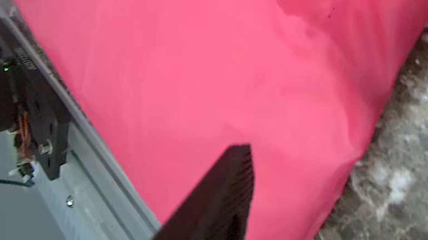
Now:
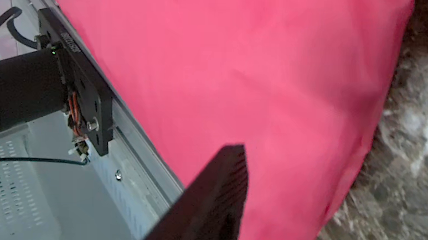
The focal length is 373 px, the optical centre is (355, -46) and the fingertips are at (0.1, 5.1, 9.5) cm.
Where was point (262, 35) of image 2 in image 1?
[257, 95]
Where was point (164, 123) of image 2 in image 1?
[148, 161]
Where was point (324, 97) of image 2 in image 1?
[309, 153]
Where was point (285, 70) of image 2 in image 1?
[277, 128]
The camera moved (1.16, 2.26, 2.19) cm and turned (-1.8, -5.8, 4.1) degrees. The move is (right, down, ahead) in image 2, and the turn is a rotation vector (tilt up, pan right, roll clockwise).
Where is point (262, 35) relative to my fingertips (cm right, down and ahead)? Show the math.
In image 1: (257, 95)
Lens distortion: small, but non-square pixels can throw off triangulation
Estimated depth ≈ 12.6 cm
Right of the camera = (x - centre x) × depth / focal length = (262 - 355) × 12.6 / 373 = -3.1 cm
Down from the camera = (y - centre y) × depth / focal length = (35 - (-46)) × 12.6 / 373 = 2.7 cm
From the fingertips = (right, down, depth) - fingertips = (-3.1, 2.7, 12.6) - (0.1, 5.1, 9.5) = (-3.2, -2.4, 3.1) cm
If I closed now, would that point be between the fingertips? no
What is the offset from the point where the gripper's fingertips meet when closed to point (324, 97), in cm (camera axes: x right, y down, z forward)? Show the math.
In image 1: (309, 153)
Lens distortion: small, but non-square pixels can throw off triangulation
Estimated depth ≈ 11.5 cm
Right of the camera ≈ -0.9 cm
Down from the camera ≈ 4.1 cm
From the fingertips = (right, down, depth) - fingertips = (-0.9, 4.1, 11.5) - (0.1, 5.1, 9.5) = (-1.0, -1.0, 2.0) cm
If I closed now, would that point be between the fingertips? no
